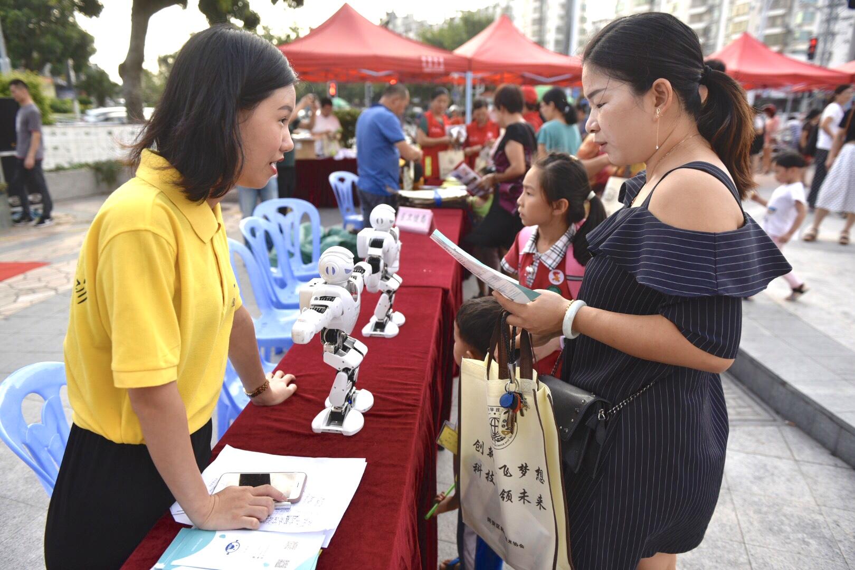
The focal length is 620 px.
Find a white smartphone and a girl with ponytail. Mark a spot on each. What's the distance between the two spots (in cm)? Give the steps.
White smartphone: at (271, 478), depth ≈ 104.4 cm
Girl with ponytail: at (554, 233), depth ≈ 188.3 cm
Difference across the image ≈ 80.8 cm
Depth difference = 188.3 - 104.4 = 83.9 cm
Straight-line distance = √(difference across the image² + depth difference²) = √(80.8² + 83.9²) = 116.5 cm
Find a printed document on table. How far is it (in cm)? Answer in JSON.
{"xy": [315, 491], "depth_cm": 105.0}
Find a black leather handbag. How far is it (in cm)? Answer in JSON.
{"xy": [580, 419], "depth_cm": 109.0}
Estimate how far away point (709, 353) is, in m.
0.983
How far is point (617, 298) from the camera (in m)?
1.073
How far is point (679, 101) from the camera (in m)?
1.051
